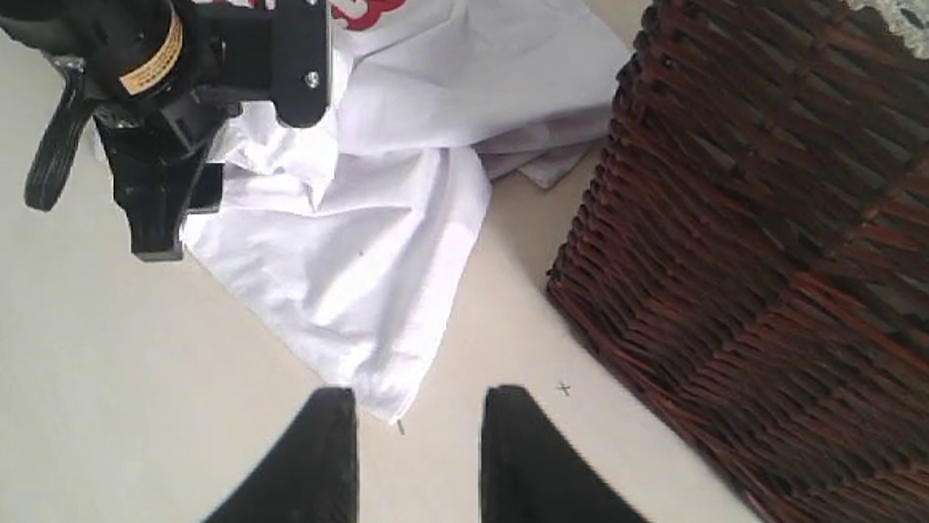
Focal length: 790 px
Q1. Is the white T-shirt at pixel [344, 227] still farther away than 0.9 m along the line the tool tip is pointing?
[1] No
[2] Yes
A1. 1

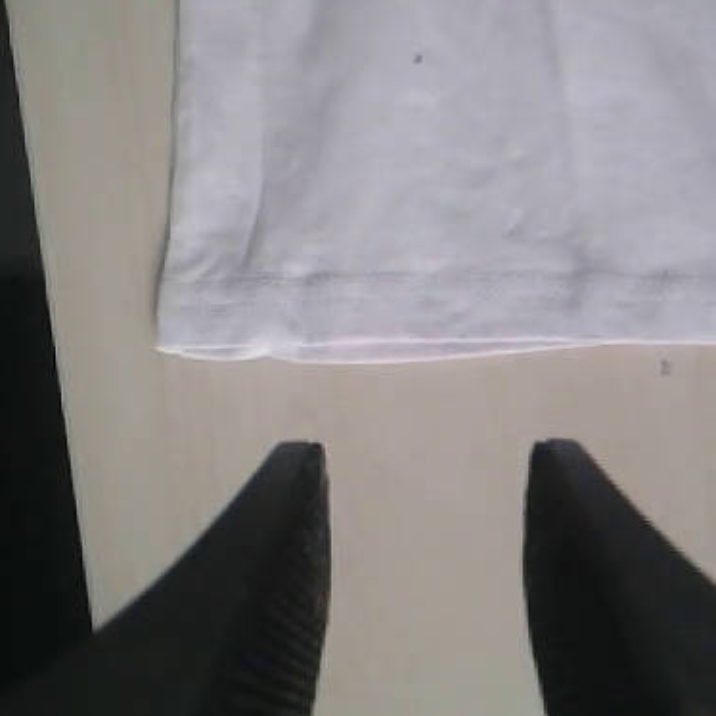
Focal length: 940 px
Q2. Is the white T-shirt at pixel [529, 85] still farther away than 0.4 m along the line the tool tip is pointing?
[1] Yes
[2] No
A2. 2

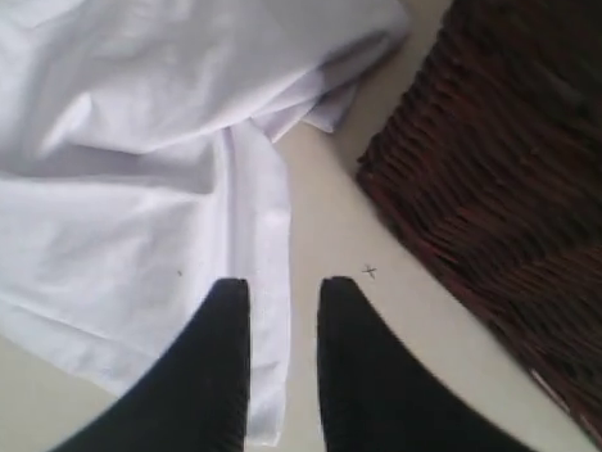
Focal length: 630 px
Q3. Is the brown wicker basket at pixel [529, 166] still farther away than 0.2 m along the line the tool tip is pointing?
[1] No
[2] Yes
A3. 1

